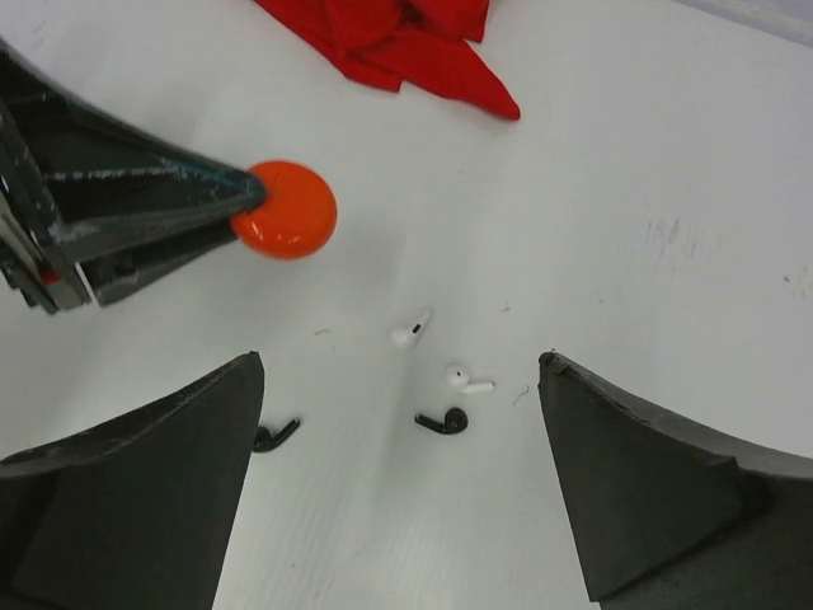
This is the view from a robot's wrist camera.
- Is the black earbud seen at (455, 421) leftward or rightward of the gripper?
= right
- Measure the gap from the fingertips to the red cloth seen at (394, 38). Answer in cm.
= 31.3
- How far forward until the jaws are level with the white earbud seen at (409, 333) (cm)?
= 10.4
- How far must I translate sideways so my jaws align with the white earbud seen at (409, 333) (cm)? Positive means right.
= +0.4
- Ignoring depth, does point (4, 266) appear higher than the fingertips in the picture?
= yes
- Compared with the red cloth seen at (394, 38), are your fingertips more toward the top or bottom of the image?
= bottom
